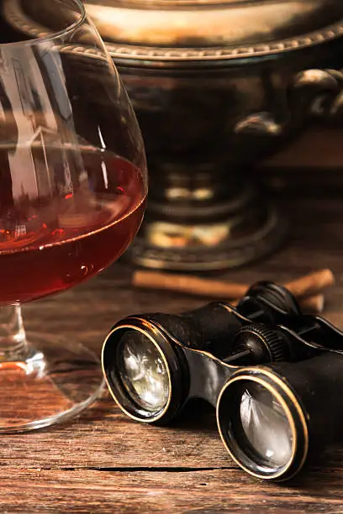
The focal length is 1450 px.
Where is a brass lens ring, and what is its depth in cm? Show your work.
Pixel: (288, 411)
Endpoints: (242, 368), (285, 479)
Span in pixels = √((285 − 242)² + (479 − 368)²) = 119 px
Actual span ≈ 4.9 cm
Distance = focal length × actual span / span in pixels = 1450 × 4.9 / 119 = 59.7 cm
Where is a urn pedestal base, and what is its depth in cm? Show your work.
Pixel: (205, 221)
Endpoints: (143, 224), (284, 217)
Span in pixels = √((284 − 143)² + (224 − 217)²) = 141 px
Actual span ≈ 7.9 cm
Distance = focal length × actual span / span in pixels = 1450 × 7.9 / 141 = 81.2 cm
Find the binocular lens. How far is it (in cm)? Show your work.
Pixel: (256, 427)
Endpoints: (234, 377), (277, 476)
Span in pixels = √((277 − 234)² + (476 − 377)²) = 108 px
Actual span ≈ 4.6 cm
Distance = focal length × actual span / span in pixels = 1450 × 4.6 / 108 = 61.8 cm
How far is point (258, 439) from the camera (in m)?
0.61
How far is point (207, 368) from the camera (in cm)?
62.8
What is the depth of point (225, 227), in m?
0.81
